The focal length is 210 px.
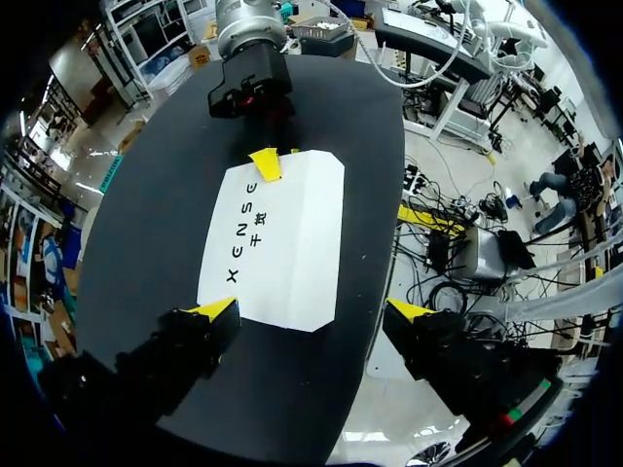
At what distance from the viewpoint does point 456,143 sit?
4.331 ft

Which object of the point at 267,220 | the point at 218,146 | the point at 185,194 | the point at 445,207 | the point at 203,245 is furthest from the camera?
the point at 445,207

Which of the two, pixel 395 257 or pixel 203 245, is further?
pixel 395 257

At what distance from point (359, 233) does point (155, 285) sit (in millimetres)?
341

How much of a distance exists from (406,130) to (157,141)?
1573 millimetres

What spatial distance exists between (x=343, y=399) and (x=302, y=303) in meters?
0.181

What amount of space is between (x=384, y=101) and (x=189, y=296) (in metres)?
0.535

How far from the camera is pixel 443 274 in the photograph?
0.878 m

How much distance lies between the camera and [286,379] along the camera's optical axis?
0.718ft

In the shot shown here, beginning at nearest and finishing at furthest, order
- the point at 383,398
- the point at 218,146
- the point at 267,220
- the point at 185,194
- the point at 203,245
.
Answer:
1. the point at 267,220
2. the point at 203,245
3. the point at 185,194
4. the point at 218,146
5. the point at 383,398

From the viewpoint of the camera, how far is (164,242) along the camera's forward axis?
0.283 m

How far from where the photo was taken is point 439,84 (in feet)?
4.161

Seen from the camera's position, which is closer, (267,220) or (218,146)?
(267,220)

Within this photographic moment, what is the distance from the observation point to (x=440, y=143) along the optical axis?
1.309 metres

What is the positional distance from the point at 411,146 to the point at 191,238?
148.3 cm

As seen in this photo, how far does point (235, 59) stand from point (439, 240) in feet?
3.633

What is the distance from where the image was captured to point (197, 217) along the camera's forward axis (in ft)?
0.968

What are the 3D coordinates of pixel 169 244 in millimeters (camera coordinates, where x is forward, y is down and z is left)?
(282, 26, 238)

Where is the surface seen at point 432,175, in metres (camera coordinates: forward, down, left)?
(1.201, -0.364, -0.815)

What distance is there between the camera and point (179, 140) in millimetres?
357

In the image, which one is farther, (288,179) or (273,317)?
(288,179)

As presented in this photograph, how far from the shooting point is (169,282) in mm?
262

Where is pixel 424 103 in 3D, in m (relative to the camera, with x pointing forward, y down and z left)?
(1.311, -1.059, -0.943)
